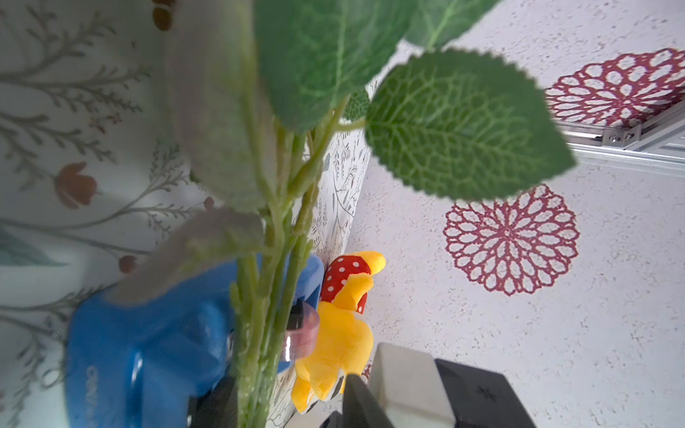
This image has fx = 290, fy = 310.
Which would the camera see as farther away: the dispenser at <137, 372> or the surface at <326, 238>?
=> the surface at <326, 238>
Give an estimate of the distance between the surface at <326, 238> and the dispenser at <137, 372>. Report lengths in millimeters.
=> 300 mm
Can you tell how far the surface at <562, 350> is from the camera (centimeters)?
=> 53.6 cm
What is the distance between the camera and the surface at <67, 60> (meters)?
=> 0.057 m
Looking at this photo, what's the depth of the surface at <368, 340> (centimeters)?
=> 32.7 cm
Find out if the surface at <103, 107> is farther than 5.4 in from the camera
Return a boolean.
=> false
